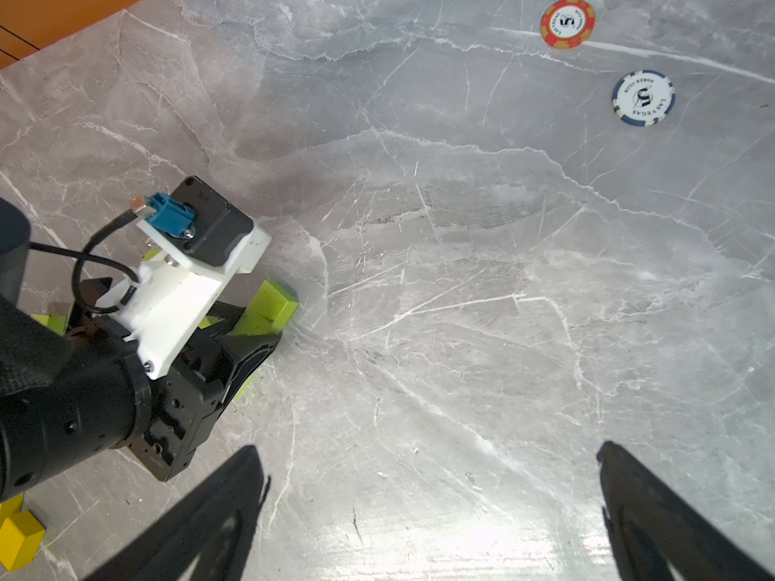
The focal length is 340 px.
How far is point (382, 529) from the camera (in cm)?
24.4
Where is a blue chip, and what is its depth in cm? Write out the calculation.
Pixel: (644, 99)
Edges: (635, 124), (651, 70)
Span in pixels = √((651 - 635)² + (124 - 70)²) = 56 px
Physical span ≈ 4.0 cm
Depth = focal length · physical span / span in pixels = 340 · 4.0 / 56 = 24.3 cm
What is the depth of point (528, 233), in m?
0.253
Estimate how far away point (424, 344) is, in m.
0.257
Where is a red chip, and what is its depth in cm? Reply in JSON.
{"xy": [569, 24], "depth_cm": 27.2}
